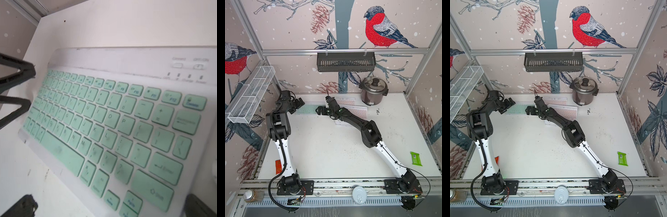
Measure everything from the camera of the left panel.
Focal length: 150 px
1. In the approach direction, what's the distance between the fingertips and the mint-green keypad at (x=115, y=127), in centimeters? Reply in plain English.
The approach-axis offset between the TCP and the mint-green keypad at (x=115, y=127) is 6.3 centimeters.
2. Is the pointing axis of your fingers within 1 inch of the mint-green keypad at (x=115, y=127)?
yes
